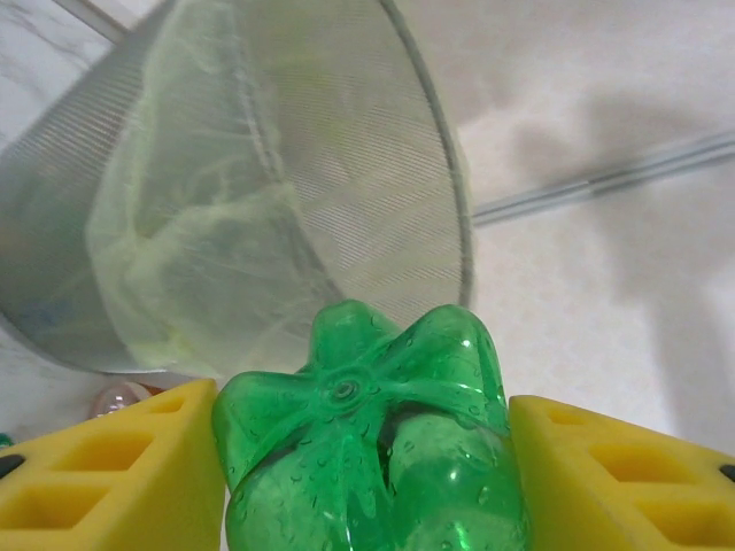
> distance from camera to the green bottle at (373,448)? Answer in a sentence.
It's about 0.073m away.
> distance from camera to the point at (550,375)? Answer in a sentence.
It's about 0.763m away.
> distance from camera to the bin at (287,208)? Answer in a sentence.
It's about 0.155m away.
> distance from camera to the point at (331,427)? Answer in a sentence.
It's about 0.077m away.
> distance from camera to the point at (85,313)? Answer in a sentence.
It's about 0.261m away.
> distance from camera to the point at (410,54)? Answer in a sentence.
It's about 0.348m away.
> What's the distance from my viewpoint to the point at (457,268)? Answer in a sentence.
It's roughly 0.351m from the lens.
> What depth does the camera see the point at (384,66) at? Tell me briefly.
About 0.352m from the camera.
